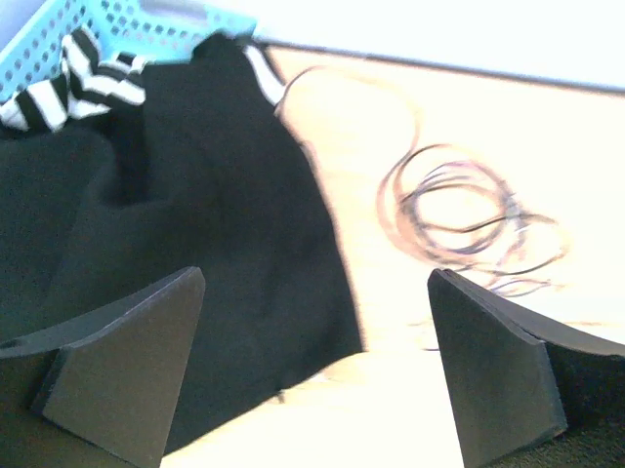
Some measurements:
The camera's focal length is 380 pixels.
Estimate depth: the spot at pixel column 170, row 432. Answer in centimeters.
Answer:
28.8 cm
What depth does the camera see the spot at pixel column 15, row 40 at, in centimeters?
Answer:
36.1 cm
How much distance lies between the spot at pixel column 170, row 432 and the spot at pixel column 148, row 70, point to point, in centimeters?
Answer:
32.6 cm
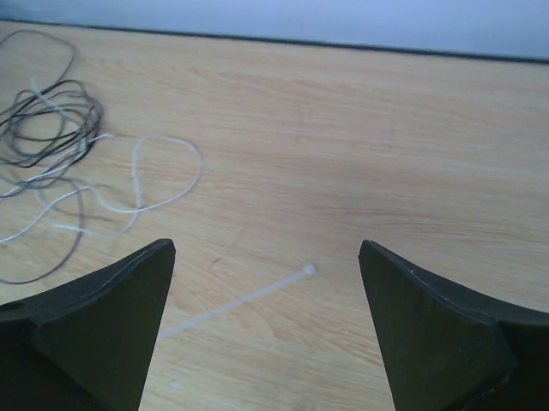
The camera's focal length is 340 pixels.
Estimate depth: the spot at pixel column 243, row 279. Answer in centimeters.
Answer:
30.4 cm
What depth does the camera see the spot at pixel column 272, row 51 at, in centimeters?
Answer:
46.0 cm
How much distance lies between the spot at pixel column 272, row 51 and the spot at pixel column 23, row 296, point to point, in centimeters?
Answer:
40.6 cm
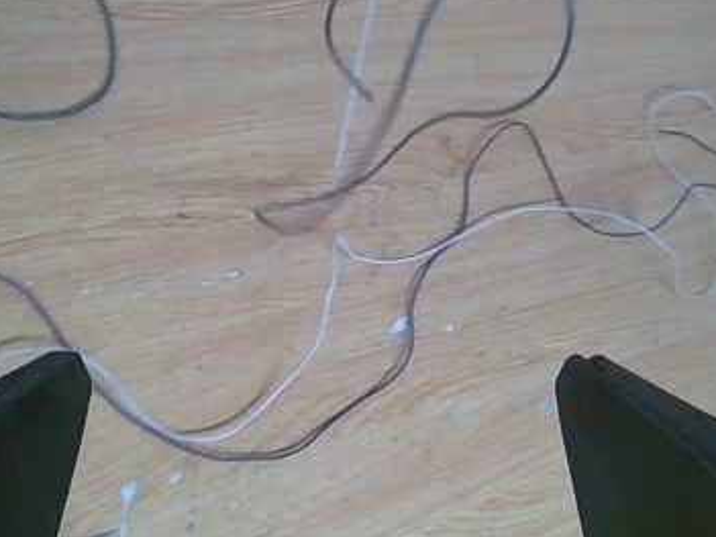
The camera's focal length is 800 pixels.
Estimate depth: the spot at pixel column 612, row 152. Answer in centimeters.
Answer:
60.3 cm
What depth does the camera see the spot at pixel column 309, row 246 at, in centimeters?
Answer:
46.0 cm
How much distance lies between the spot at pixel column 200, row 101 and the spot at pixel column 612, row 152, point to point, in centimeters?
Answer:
31.7 cm
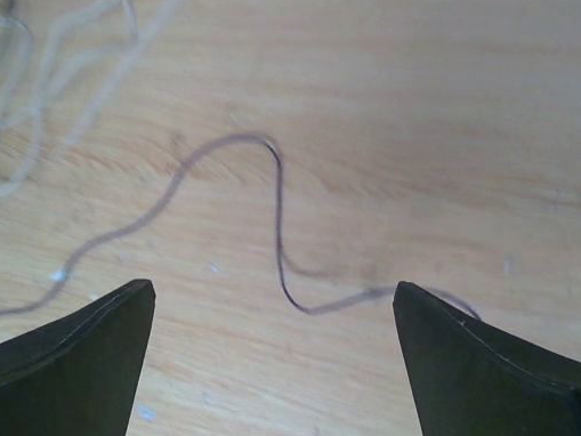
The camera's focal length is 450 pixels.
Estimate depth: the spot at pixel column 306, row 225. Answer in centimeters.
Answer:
27.6 cm
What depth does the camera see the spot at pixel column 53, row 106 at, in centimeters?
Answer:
33.8 cm
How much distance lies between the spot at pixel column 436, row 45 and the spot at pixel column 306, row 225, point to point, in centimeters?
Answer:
13.1 cm
